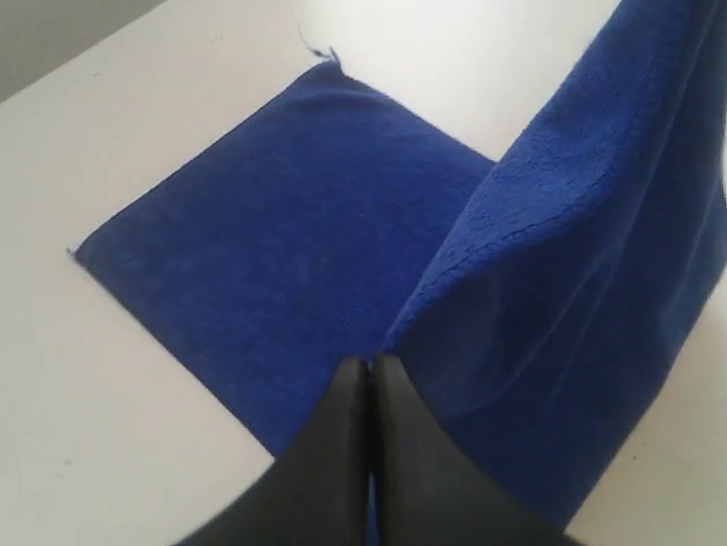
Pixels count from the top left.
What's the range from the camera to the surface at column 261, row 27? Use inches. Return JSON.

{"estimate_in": 23.1}

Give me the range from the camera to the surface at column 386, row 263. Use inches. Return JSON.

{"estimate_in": 16.0}

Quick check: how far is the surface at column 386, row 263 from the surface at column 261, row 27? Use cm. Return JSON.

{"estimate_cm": 32.4}

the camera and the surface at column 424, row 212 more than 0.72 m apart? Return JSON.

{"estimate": false}

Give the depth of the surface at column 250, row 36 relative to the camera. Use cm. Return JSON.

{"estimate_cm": 57.9}

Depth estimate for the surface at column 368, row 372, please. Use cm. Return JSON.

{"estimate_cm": 10.6}

